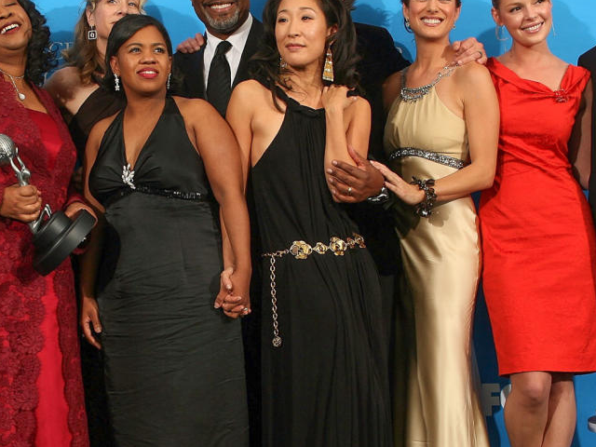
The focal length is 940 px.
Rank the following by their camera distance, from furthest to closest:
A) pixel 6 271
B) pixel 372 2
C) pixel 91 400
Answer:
pixel 372 2 > pixel 91 400 > pixel 6 271

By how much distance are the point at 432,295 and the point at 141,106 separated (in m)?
1.26

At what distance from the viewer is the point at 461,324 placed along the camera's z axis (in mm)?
3490

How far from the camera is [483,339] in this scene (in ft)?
14.9

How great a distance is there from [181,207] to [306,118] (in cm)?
52

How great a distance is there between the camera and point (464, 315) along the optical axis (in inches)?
138

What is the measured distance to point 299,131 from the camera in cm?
318

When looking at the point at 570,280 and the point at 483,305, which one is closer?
the point at 570,280

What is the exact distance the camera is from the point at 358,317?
3188mm

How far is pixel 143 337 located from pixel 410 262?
1060 mm

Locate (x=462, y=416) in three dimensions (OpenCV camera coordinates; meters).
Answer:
(0.59, 0.70, 3.47)

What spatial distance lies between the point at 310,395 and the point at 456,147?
1071mm

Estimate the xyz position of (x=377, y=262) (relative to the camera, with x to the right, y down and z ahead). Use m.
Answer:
(0.29, 0.14, 3.58)

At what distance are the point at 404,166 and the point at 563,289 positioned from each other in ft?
2.44

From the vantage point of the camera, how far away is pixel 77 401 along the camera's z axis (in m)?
2.96

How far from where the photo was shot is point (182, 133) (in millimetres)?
3107

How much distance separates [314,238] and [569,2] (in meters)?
2.26

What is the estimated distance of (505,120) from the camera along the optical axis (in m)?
3.64

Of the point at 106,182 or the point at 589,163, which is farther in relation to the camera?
the point at 589,163

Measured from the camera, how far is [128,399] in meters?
3.10

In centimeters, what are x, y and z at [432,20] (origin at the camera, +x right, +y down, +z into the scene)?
(49, -75, 354)

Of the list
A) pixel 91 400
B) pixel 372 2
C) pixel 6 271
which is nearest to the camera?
pixel 6 271

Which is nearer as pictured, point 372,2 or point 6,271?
point 6,271
